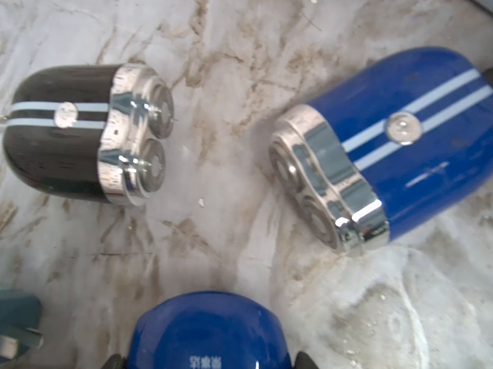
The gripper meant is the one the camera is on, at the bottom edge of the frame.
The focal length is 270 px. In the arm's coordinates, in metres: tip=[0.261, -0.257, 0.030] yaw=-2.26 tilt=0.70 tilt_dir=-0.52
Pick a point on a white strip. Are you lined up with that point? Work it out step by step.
White strip: at (468, 76)
Spot straight below the gripper: (210, 367)
Offset right in the image ≈ 0.088 m
Offset up in the image ≈ 0.088 m
Image right, in the arm's axes = (cos(yaw), sin(yaw)) = (cos(-2.26), sin(-2.26)) = (-0.636, -0.772)
Image up, in the arm's axes = (-sin(yaw), cos(yaw)) = (0.772, -0.636)
Move = offset right × image right + offset up × image up = 0.088 × (-0.636, -0.772) + 0.088 × (0.772, -0.636) = (0.012, -0.124) m
Target = tip + move = (0.261, -0.257) + (0.012, -0.124) = (0.273, -0.381) m
Length of the move = √(0.012² + (-0.124)²) = 0.125 m
Lined up (within 0.02 m)? 0.125 ≥ 0.02, so no
